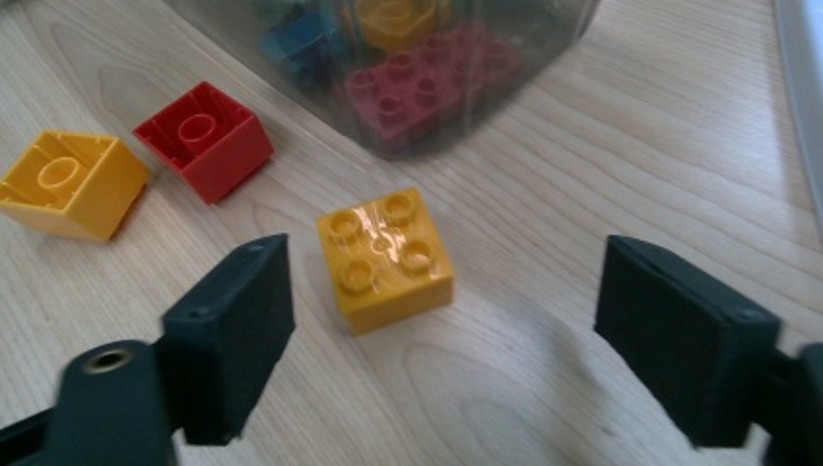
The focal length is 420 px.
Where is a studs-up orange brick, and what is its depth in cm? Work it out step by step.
Position in the image: (387, 257)
Edges: (367, 203), (405, 317)
Size in the image = sqrt((405 - 367)^2 + (317 - 203)^2) = 120 px
True size: about 3.5 cm
Depth = focal length * true size / size in the image = 420 * 3.5 / 120 = 12.2 cm
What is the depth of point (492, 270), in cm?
13.0
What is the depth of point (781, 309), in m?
0.117
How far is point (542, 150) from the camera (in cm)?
15.3
